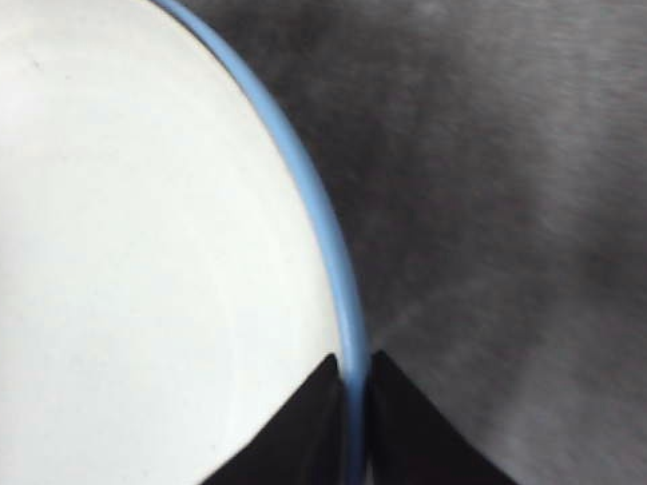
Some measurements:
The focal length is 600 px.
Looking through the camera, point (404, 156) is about 19 centimetres away.
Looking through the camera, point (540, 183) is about 17 centimetres away.
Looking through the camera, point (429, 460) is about 8 centimetres away.
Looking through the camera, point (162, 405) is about 15 centimetres away.
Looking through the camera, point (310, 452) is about 8 centimetres away.
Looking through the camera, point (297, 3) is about 22 centimetres away.
